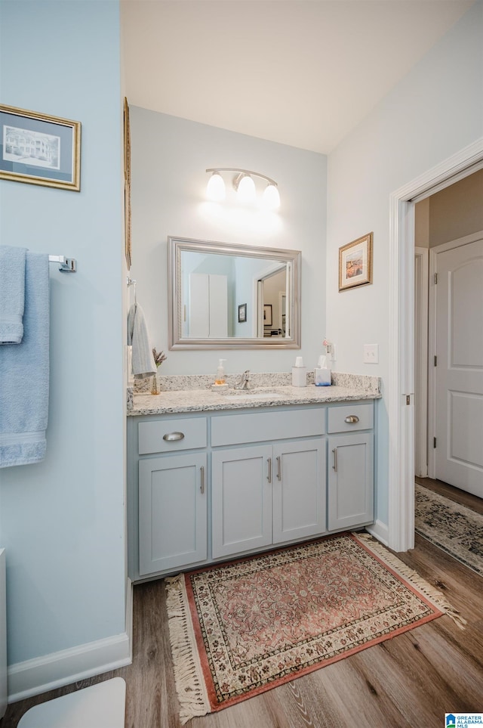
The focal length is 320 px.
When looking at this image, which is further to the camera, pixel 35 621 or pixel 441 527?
pixel 441 527

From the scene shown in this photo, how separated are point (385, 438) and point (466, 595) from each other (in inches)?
31.1

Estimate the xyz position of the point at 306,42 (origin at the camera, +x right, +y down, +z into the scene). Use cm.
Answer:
(33, -160, 159)

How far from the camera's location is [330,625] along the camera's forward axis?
1.34 m

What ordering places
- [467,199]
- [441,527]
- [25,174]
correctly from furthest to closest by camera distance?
[467,199] > [441,527] > [25,174]

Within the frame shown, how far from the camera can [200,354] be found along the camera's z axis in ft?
7.14

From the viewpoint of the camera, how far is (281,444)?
1.78m

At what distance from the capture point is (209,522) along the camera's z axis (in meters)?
1.63

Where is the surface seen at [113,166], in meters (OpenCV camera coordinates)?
(-0.46, -0.71, 1.15)

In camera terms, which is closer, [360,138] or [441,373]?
[360,138]

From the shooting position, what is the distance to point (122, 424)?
1.20 meters

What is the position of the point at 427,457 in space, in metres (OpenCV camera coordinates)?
(1.68, 0.85, 2.88)

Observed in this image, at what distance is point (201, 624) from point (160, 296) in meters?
1.74

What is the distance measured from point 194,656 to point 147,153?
2.62m

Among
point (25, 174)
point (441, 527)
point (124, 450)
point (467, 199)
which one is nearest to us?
point (25, 174)

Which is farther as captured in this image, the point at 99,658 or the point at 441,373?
the point at 441,373

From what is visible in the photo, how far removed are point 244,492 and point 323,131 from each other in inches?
95.8

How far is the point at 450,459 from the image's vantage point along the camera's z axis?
2689 millimetres

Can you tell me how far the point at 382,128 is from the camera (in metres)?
1.94

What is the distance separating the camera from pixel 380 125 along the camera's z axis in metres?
1.96

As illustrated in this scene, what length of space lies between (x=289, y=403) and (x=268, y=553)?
878 millimetres

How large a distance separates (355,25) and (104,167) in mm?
1410

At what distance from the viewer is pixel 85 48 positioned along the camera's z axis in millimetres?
1102
